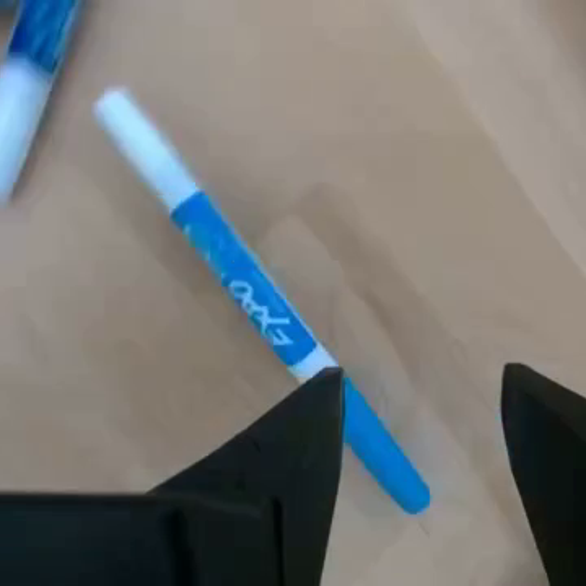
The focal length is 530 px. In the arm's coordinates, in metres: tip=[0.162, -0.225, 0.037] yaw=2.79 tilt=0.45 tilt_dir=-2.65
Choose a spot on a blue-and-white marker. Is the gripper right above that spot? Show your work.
Blue-and-white marker: pixel (142, 144)
Going straight down, the gripper lands at: (363, 358)
Error right in the picture ≈ -0.056 m
Error up in the picture ≈ 0.053 m
Picture right, in the arm's axes = (cos(yaw), sin(yaw)) = (cos(2.79), sin(2.79)) = (-0.939, 0.344)
Picture up, in the arm's axes = (-sin(yaw), cos(yaw)) = (-0.344, -0.939)
Move = error right * picture right + error up * picture up = -0.056 * (-0.939, 0.344) + 0.053 * (-0.344, -0.939) = (0.034, -0.069) m
New position = tip + move = (0.162, -0.225) + (0.034, -0.069) = (0.196, -0.294) m
Distance to move = sqrt(0.034^2 + (-0.069)^2) = 0.077 m
Lined up (within 0.02 m)? 0.077 >= 0.02, so no
